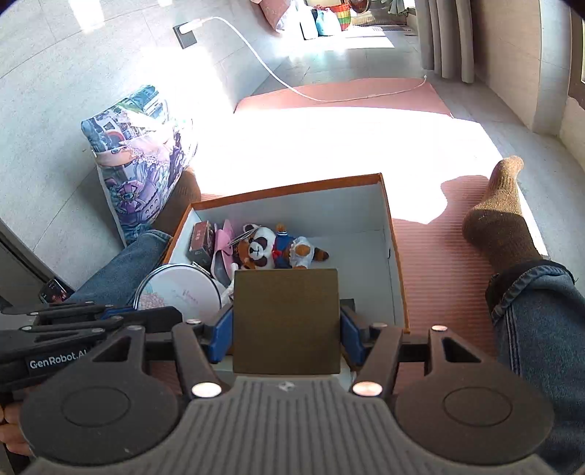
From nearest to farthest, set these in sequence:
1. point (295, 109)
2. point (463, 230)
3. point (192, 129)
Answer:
point (463, 230) → point (192, 129) → point (295, 109)

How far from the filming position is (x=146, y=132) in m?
0.389

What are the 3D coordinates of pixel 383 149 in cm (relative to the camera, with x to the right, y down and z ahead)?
(20.8, -23.4, 55.8)

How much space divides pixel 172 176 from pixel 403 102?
2.160ft

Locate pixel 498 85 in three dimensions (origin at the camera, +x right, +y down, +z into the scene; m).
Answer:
(0.699, -0.568, 0.596)

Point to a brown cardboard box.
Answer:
(287, 318)

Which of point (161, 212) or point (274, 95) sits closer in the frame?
point (161, 212)

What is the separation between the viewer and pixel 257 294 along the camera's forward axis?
12.4cm

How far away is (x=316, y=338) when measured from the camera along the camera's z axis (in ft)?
0.387

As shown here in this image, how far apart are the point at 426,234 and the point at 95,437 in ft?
1.470

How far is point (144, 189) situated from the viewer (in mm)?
446

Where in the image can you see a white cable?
(278, 77)

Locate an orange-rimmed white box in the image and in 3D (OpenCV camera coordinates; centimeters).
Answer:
(397, 256), at (11.0, 0.1, 26.8)

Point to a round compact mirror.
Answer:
[179, 289]

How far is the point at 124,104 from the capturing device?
34.4 centimetres

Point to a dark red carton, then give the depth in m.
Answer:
(201, 239), 0.401 m

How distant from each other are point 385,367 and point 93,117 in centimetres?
44.9

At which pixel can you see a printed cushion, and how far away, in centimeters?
(139, 146), 38.5 centimeters

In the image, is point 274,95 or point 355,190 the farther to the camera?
point 274,95

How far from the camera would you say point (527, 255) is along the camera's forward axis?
25.5 centimetres

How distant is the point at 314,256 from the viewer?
42.2 cm

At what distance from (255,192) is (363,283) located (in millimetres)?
201

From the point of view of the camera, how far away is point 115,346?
0.246 ft
